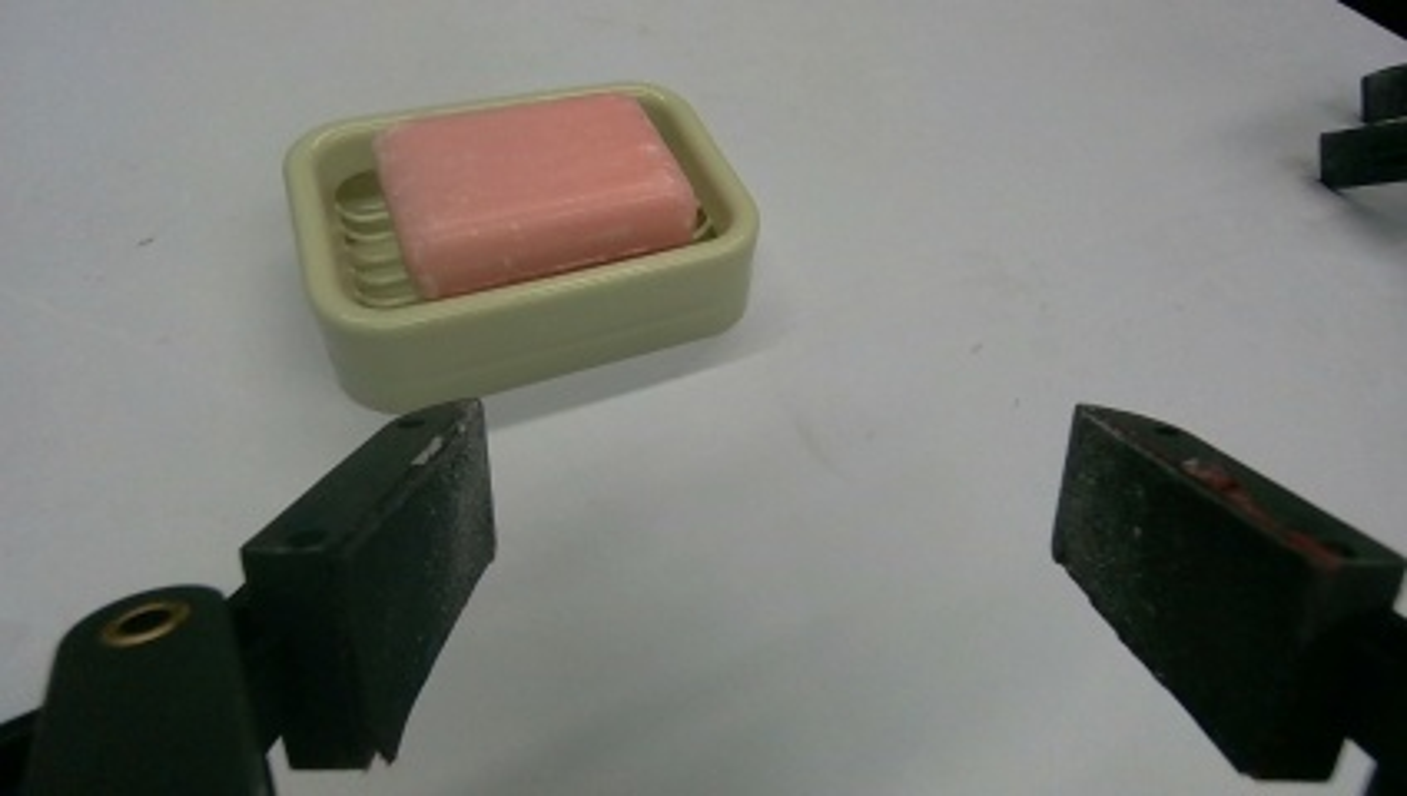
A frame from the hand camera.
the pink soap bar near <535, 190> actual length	7.4 centimetres
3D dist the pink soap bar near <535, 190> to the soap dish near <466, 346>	4.4 centimetres
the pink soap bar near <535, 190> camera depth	18.4 centimetres
